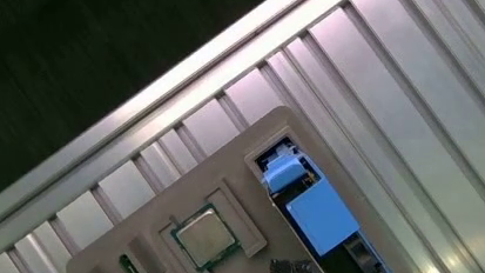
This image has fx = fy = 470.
For my lab report, what is the width of the processor chip (centimeters)? Roughly is fine. -> Around 3 cm, I'd say.
For this image, determine the depth of the processor chip. Measure in centimeters. Roughly is fine. -> 33 cm from the camera.
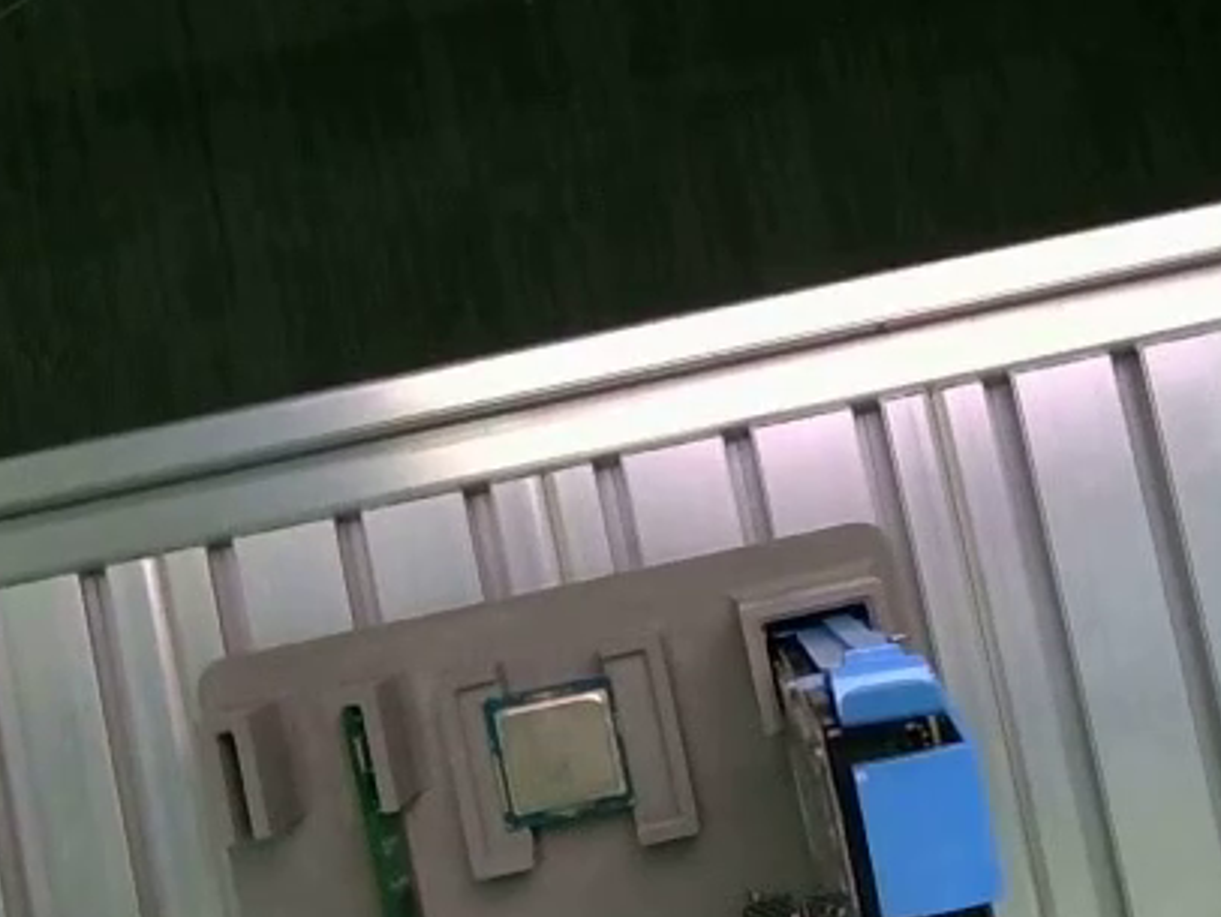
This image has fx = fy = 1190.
For this image, determine the depth of the processor chip. Measure in centimeters. Roughly is fine. -> 33 cm from the camera.
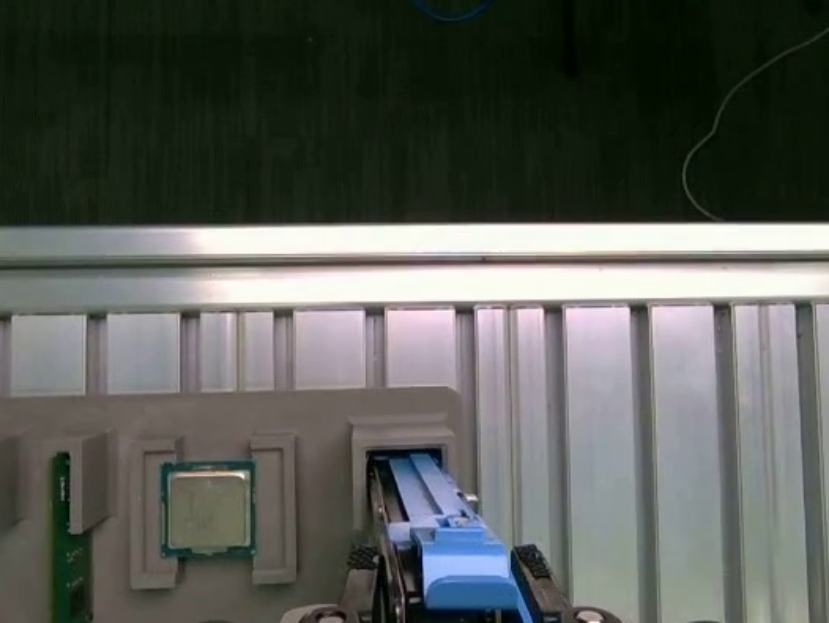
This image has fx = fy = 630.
For this image, determine the depth of the processor chip. Measure in centimeters. Roughly is fine. -> 24 cm from the camera.
